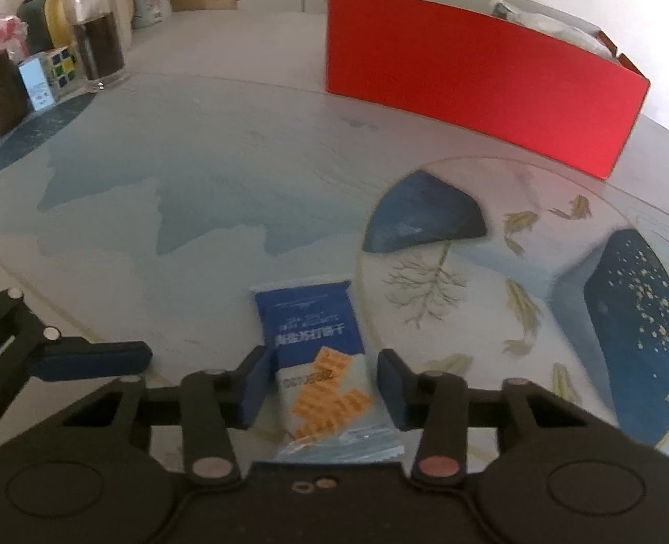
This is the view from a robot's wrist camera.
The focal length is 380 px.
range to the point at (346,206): 23.7 cm
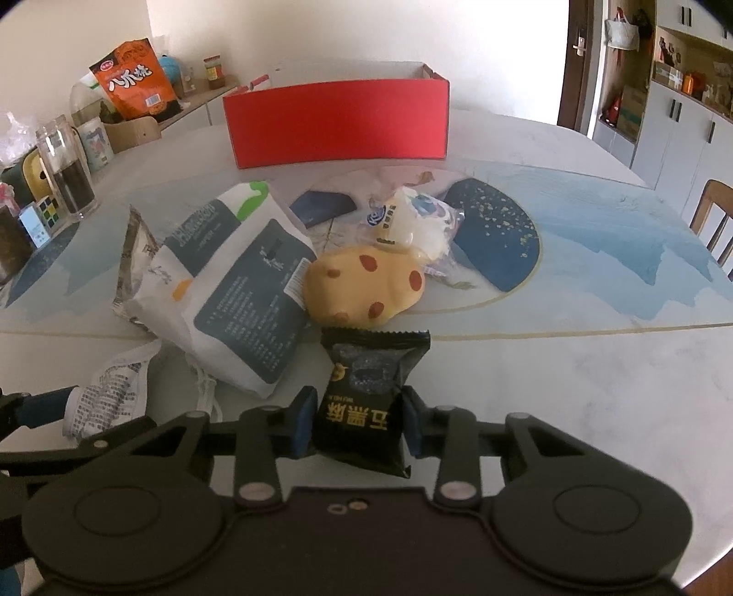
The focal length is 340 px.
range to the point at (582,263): 25.4 cm
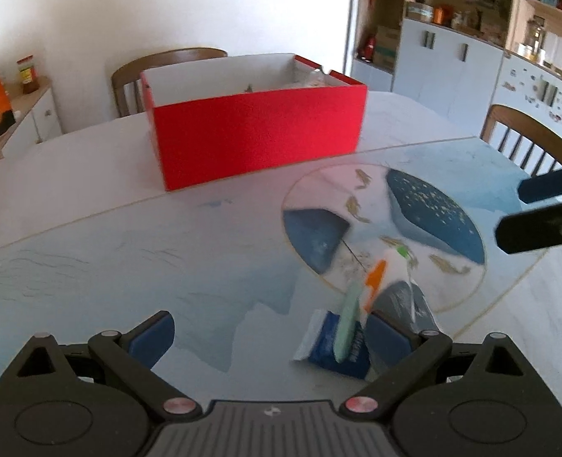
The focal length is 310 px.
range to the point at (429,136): 53.5 cm
